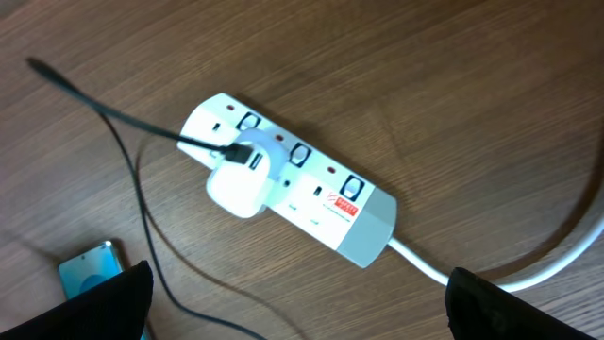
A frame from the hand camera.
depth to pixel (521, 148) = 11in
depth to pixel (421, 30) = 11in
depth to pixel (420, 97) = 11in
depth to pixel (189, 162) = 12in
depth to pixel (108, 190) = 12in
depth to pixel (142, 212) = 12in
